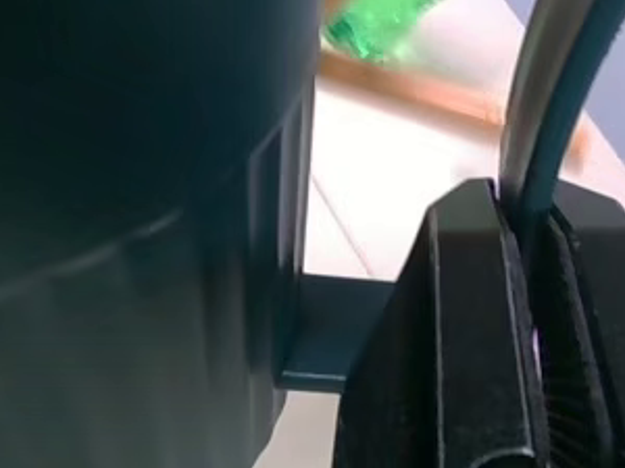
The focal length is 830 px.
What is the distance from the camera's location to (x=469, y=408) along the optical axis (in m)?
0.060

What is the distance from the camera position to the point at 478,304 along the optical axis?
6.7 cm

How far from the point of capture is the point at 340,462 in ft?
0.207

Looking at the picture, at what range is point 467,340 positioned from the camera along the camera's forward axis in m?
0.064

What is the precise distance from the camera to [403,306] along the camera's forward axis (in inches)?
2.84
